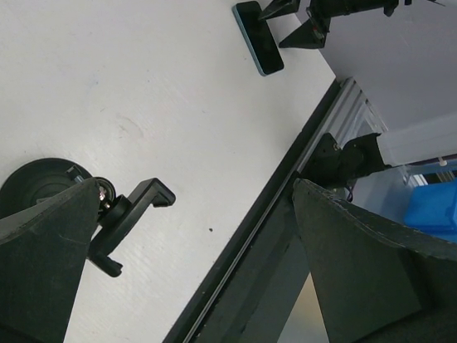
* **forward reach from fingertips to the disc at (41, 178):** 12 cm
